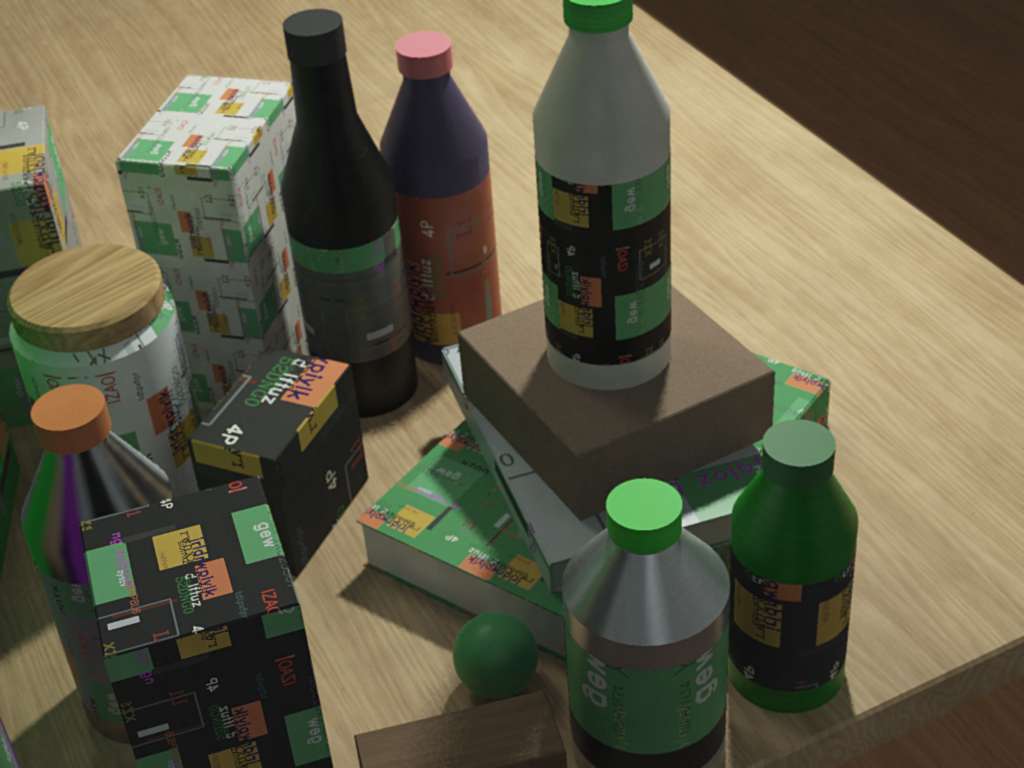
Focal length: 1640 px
Weighing the spot at <140, 190> against the bottle at pixel <604, 203> for camera distance, the nearer is the bottle at pixel <604, 203>.
Comparing the spot at <724, 347> and the spot at <126, 17>, the smaller distance from the camera belongs to the spot at <724, 347>.
As for the spot at <198, 630> and the spot at <476, 193>, the farther away is the spot at <476, 193>.
The box at pixel <288, 445> has a depth from the camera of 79.8cm.
As far as I can tell, the spot at <505, 197> is 111.0cm from the camera.
The spot at <560, 685> has a depth from the camera of 77.0cm.
Taking depth into account, the box at pixel <288, 445> and the bottle at pixel <604, 203> are 19.9cm apart.
